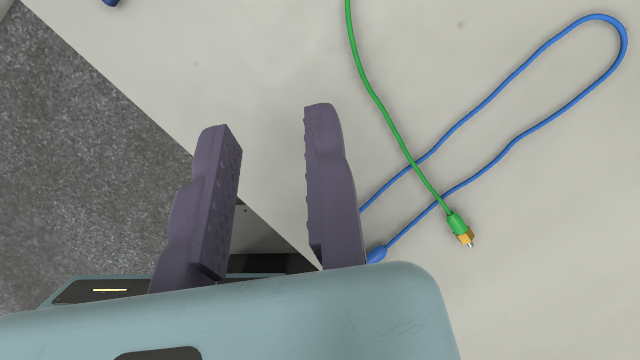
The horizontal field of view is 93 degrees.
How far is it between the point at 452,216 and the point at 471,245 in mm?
41

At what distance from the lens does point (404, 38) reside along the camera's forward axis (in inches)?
9.44

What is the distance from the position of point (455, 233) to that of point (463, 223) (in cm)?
1.3

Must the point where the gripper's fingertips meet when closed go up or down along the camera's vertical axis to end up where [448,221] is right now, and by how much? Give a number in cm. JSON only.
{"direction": "down", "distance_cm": 6.1}

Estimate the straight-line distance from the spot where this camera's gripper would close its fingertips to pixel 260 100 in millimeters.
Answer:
156

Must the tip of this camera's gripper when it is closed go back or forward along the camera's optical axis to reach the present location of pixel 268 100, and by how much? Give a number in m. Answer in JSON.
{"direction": "forward", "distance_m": 0.142}

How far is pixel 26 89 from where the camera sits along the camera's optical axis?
1051 millimetres

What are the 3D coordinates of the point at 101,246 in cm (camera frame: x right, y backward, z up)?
(-92.6, -129.3, -28.2)

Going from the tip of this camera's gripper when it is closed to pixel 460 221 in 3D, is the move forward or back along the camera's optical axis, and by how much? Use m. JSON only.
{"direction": "forward", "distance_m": 0.169}

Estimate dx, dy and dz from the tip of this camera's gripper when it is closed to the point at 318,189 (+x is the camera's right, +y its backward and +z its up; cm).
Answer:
(0.4, 3.1, -2.5)

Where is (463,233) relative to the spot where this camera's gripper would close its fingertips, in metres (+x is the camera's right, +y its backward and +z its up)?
(0.141, -0.173, -0.073)

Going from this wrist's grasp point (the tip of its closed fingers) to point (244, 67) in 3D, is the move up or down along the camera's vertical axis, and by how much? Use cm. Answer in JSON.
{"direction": "up", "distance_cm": 7.0}

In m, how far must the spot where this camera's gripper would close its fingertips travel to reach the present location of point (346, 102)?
0.151

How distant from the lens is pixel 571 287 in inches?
13.06

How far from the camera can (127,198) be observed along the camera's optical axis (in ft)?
3.959

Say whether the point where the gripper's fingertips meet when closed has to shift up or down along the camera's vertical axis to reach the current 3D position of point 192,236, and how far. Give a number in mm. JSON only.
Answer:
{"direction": "down", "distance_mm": 38}

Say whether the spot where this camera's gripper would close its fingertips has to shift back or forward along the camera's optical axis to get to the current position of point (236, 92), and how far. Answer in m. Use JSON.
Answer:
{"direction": "forward", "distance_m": 0.139}

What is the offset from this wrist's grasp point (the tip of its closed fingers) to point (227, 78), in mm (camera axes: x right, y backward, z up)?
(-71, -135, 62)

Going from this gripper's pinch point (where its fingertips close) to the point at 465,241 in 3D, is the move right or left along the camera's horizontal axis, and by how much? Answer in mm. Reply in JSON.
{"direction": "right", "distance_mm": 145}
